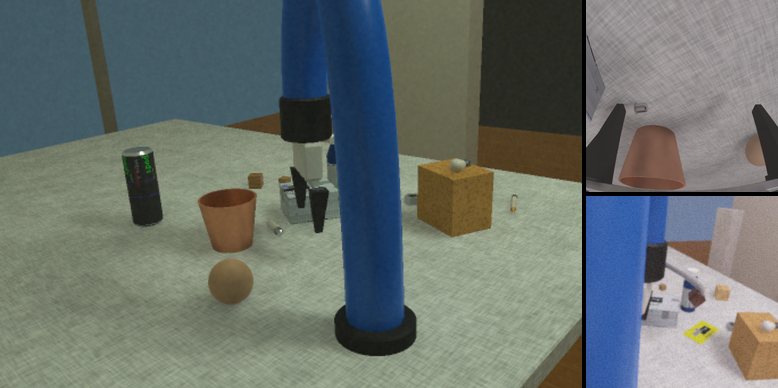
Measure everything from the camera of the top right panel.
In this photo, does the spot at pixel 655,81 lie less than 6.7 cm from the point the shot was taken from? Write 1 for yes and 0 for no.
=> 0
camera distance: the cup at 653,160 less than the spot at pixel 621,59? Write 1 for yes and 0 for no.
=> 0
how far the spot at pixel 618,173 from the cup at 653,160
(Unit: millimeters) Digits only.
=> 320
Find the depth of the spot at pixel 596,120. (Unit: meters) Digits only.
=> 0.201
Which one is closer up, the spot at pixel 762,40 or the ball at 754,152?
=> spot at pixel 762,40
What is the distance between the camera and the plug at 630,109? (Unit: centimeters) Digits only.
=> 16.6
